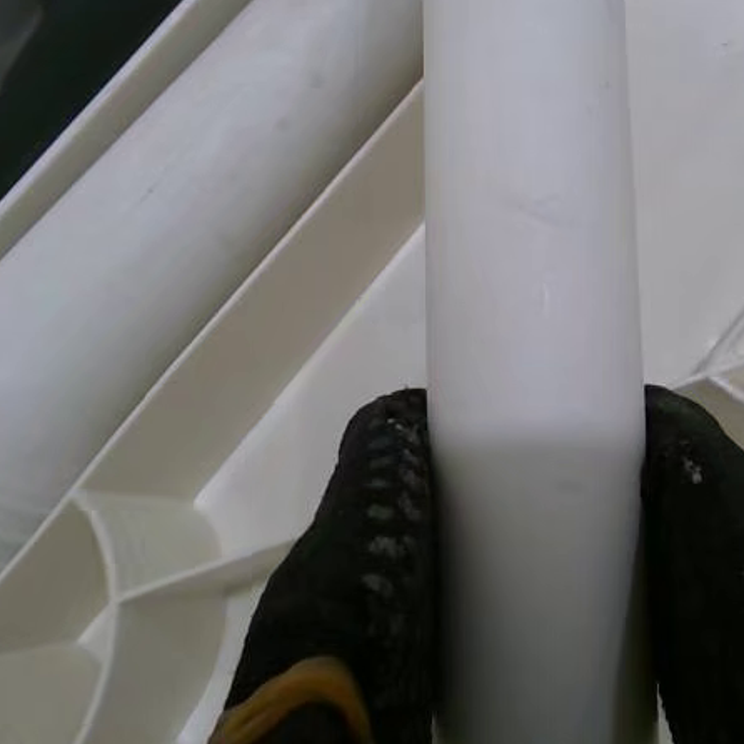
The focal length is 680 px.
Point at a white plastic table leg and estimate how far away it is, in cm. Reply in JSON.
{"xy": [534, 294], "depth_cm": 8.0}
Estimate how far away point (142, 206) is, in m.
0.117
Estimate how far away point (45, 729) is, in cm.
11.4
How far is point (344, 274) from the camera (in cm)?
13.5
